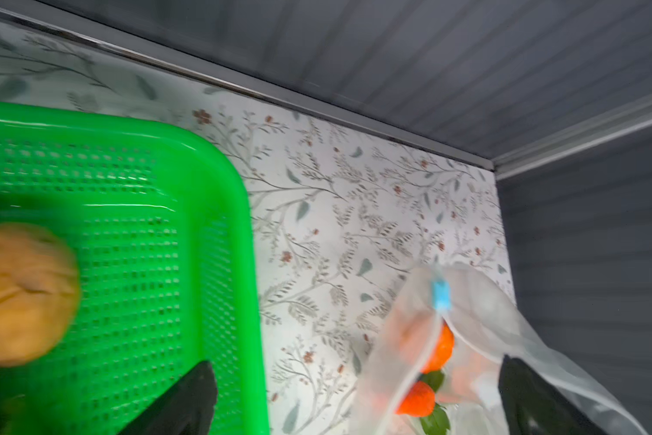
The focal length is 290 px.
Operator: Distance, please: fingertips to the wrinkled potato @ column 15, row 296. I need it in centimetres. Answer in a sentence.
Robot: The wrinkled potato @ column 15, row 296 is 23.5 cm away.
Operator: how much do we shift the wrist sideways to center the fingers on the green basket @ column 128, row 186
I need it in centimetres. Tell me briefly.
Robot: Best guess: 21.0 cm to the left.
Operator: Along the gripper's pointing direction, how far is the fingertip plane from the green basket? I need it in centimetres. Tell me briefly.
Robot: About 19.3 cm, forward only.
